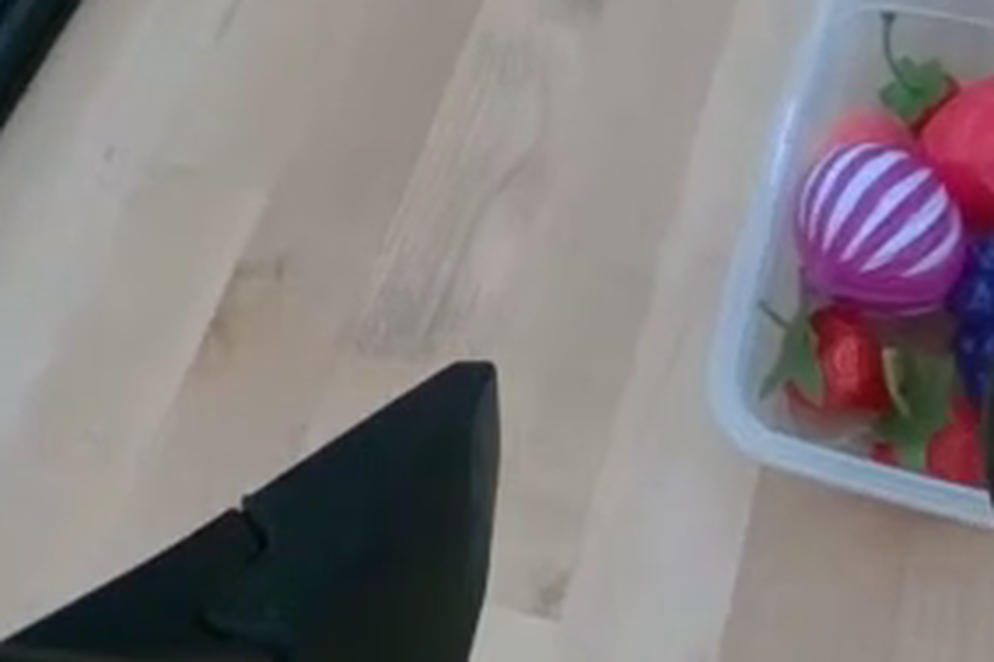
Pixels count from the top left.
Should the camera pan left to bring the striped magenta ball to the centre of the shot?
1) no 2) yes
1
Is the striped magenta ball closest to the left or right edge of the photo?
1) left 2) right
2
